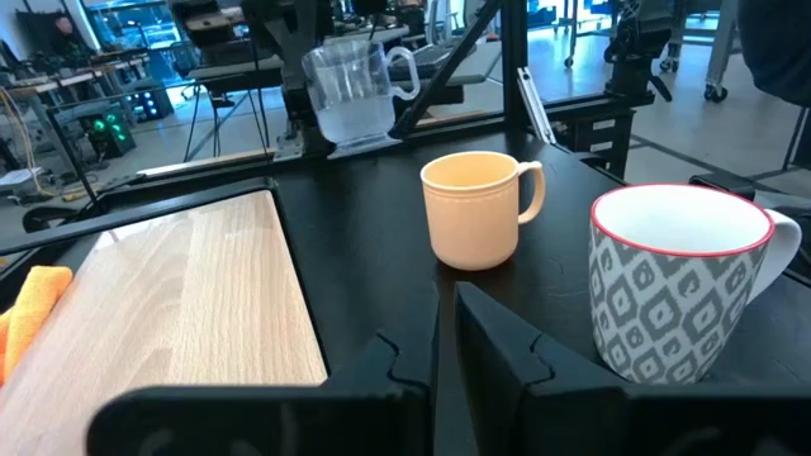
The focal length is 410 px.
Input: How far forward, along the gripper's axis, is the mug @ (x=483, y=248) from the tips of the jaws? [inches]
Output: 9.4 in
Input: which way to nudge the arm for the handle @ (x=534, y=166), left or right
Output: Right
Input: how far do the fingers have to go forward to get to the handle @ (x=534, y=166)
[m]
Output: 0.276 m
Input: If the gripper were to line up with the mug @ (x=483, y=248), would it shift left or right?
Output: Right
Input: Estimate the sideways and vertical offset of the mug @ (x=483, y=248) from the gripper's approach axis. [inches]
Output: 2.1 in to the right / 3.2 in down
